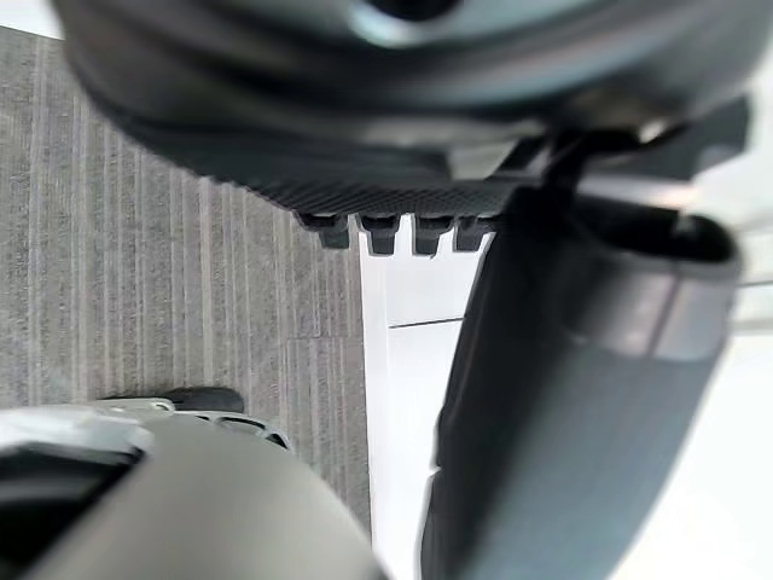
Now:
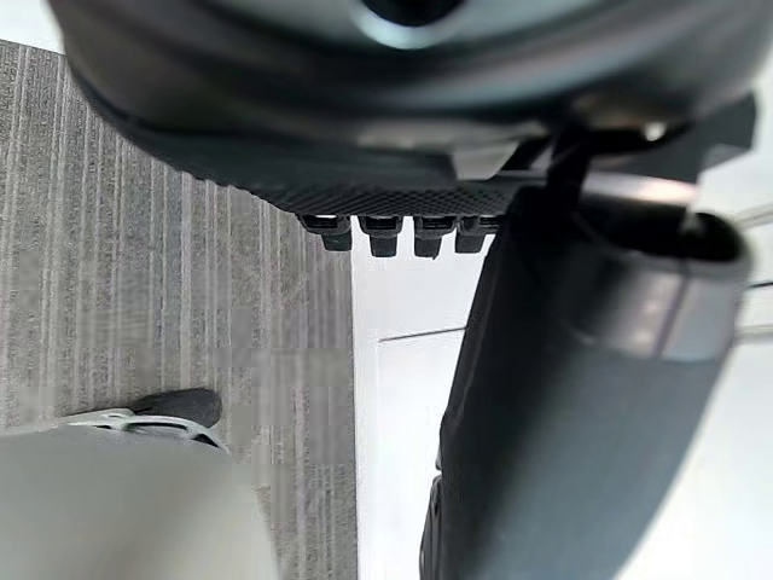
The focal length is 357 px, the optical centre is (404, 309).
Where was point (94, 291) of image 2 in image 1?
[120, 280]
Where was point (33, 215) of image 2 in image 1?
[58, 207]
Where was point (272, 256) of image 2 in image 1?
[286, 246]
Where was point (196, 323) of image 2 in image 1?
[217, 310]
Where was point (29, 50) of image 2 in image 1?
[47, 41]
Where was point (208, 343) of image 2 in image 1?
[229, 329]
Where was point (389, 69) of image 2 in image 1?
on the gripper
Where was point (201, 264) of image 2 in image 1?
[219, 253]
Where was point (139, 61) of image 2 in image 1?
on the gripper
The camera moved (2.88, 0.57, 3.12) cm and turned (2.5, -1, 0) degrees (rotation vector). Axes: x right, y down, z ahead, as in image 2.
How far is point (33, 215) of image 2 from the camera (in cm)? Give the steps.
Match in image 1: (58, 207)
Lens distortion: too large to triangulate
Estimated depth ≈ 46.3 cm
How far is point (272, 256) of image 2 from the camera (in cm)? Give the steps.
Match in image 1: (286, 246)
Lens distortion: small
Corrected for the turn = (286, 246) rotated by (-2.5, 1, 0) degrees = (294, 262)
Disparity in x = 294 - 272 = 22 px
Pixels from centre = 294 - 404 = -110 px
Depth = (focal length * move right - pixels from centre * move ahead) / disparity = (357 * 2.88 - (-110) * 3.12) / 22 = (1028.16 - (-343.2)) / 22 = 1371.36 / 22 = 62.3 cm
